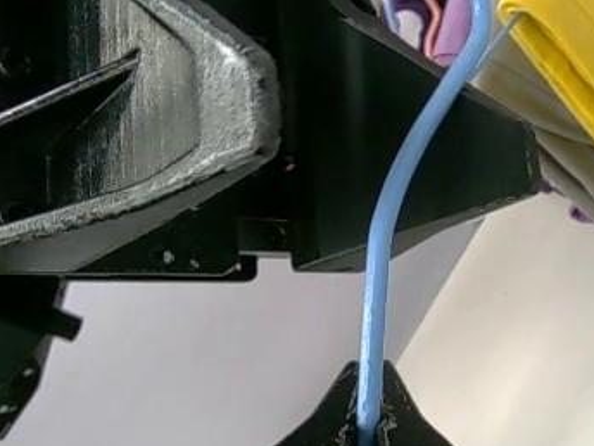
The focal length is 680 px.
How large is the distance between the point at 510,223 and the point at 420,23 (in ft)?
0.912

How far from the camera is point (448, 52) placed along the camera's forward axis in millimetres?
470

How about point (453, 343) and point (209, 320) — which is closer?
point (453, 343)

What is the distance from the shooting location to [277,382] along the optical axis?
2.693ft

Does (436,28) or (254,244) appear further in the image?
(436,28)

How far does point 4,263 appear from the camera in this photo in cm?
13.3

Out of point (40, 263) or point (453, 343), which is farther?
point (453, 343)

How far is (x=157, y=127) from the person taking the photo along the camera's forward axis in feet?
0.319

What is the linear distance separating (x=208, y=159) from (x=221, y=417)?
767mm

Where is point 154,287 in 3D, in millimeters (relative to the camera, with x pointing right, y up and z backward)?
(-151, -71, -748)

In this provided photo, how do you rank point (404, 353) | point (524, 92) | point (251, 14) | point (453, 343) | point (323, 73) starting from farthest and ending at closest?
point (404, 353), point (453, 343), point (524, 92), point (251, 14), point (323, 73)

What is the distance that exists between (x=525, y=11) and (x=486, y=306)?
38.7cm

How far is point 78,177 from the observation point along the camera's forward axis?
0.407 ft

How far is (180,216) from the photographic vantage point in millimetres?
161

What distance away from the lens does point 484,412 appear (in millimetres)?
625

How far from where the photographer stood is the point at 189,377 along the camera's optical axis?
2.575 ft

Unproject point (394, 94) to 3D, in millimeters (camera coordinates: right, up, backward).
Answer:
(20, 25, -136)

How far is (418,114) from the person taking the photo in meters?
0.129

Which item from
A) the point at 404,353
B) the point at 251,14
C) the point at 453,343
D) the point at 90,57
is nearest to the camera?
the point at 90,57

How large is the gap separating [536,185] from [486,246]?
65.8cm

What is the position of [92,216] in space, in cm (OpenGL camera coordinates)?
(-3.1, 0.1, -10.8)

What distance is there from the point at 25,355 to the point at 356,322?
61.3cm

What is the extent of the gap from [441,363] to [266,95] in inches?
26.43
